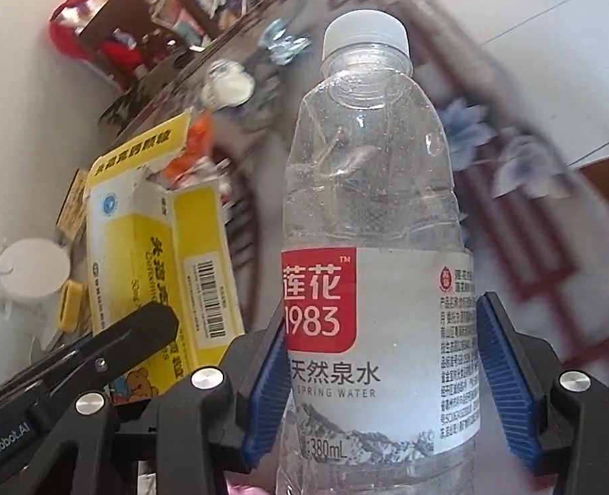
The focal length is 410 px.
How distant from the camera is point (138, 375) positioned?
167mm

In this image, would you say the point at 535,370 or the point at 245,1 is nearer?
the point at 535,370

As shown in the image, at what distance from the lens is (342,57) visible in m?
0.127

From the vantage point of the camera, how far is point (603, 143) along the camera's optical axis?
858 mm

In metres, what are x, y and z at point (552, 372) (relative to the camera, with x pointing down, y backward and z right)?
(0.029, -0.075, 0.052)

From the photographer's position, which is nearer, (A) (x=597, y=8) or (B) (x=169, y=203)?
(B) (x=169, y=203)

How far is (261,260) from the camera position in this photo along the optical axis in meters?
0.377

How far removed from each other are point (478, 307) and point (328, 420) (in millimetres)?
52

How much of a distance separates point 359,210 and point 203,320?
0.115 m

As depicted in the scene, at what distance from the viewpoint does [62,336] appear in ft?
2.212

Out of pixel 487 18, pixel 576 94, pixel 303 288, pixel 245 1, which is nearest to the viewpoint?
pixel 303 288

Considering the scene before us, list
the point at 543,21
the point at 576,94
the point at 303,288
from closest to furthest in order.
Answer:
the point at 303,288 → the point at 576,94 → the point at 543,21

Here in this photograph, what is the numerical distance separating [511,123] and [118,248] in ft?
0.868

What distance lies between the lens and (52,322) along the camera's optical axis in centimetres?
68.8

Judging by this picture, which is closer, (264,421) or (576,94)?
(264,421)

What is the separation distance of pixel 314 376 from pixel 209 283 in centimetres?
10.6

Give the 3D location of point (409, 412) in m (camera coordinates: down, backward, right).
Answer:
(0.039, -0.090, 0.023)

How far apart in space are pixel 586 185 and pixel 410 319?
0.699 feet

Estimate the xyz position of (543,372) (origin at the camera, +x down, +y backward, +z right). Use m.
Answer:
(0.029, -0.076, 0.050)

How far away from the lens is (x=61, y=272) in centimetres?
70.4

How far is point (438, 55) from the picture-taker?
12.82 inches

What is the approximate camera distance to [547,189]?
0.227m
